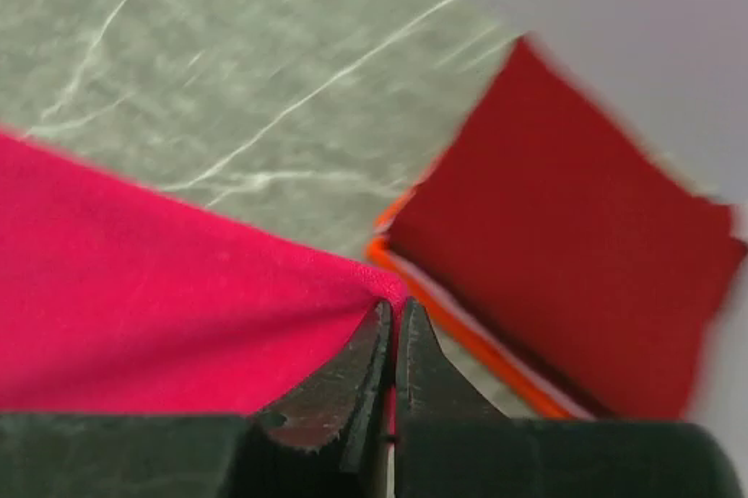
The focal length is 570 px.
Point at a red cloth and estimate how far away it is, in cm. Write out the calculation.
Position in the image: (569, 246)
Edges: (454, 142), (701, 345)
Size in the image = √((701 − 454)² + (345 − 142)²) = 320 px
True size ≈ 22.9 cm
Depth = focal length × true size / size in the image = 570 × 22.9 / 320 = 40.8 cm
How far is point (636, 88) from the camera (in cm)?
54.0
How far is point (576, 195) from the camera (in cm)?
41.3
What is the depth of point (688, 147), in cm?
56.5
